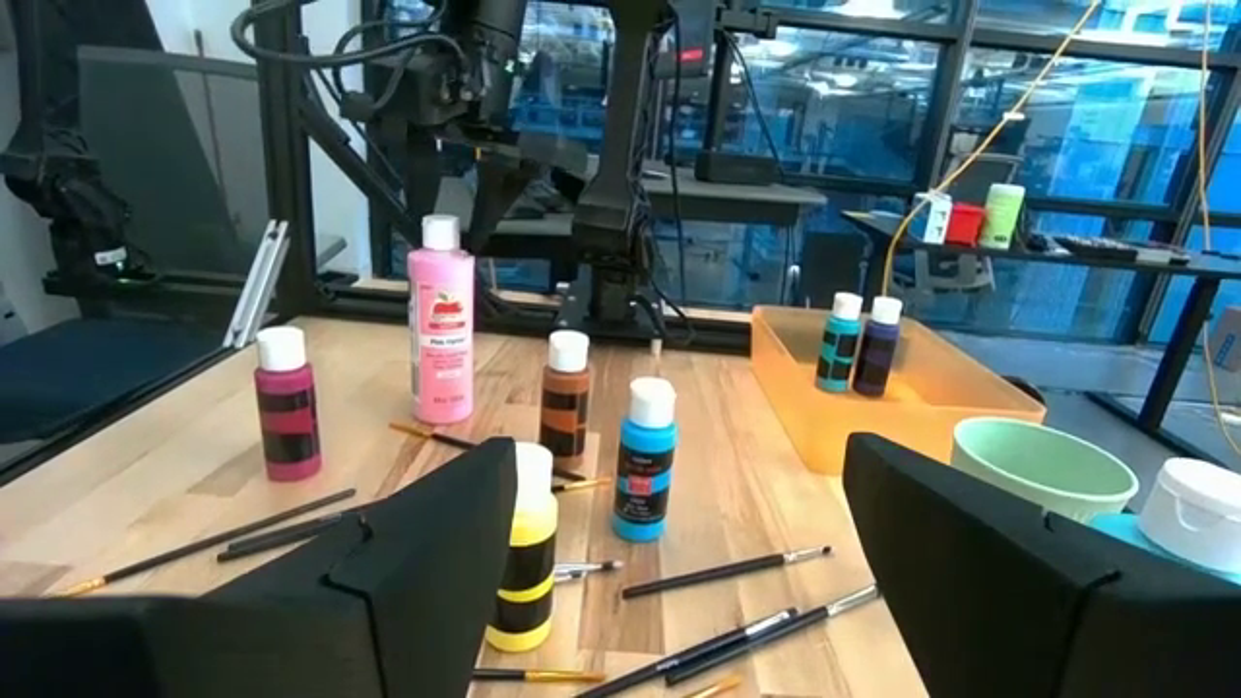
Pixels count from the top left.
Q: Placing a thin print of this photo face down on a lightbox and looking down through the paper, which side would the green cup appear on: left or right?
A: left
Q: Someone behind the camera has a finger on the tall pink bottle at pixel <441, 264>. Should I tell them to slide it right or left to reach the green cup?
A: right
